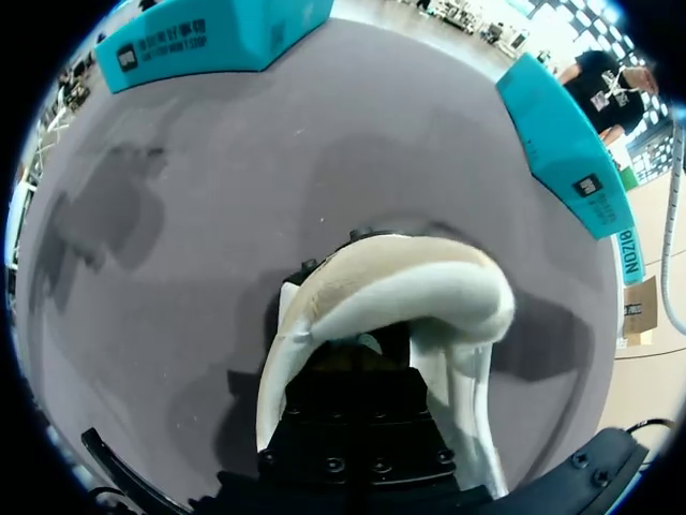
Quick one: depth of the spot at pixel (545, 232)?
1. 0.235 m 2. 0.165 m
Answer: 1.
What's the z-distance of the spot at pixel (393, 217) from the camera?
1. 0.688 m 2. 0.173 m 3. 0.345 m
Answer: 2.
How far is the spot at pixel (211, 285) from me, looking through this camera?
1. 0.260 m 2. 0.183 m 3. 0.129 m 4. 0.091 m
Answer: 3.
